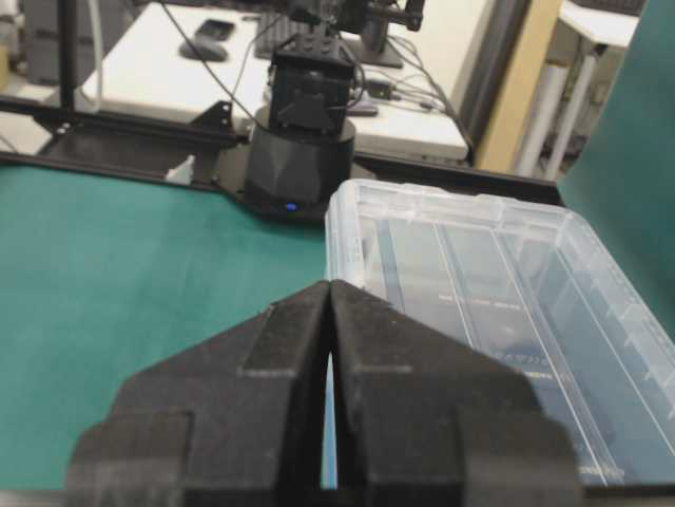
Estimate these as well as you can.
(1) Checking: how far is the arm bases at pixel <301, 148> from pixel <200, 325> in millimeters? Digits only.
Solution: 266
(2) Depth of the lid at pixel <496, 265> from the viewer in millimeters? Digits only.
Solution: 522
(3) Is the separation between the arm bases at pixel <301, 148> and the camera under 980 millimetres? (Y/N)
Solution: Y
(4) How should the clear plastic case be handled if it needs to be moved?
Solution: Grip it gently by its sides and keep it level, because thin plastic can crack if squeezed hard.
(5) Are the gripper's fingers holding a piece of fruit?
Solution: No, there is no fruit between the gripper's fingers.
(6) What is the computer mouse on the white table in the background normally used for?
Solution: It is used to move the pointer and click on things on a computer screen.
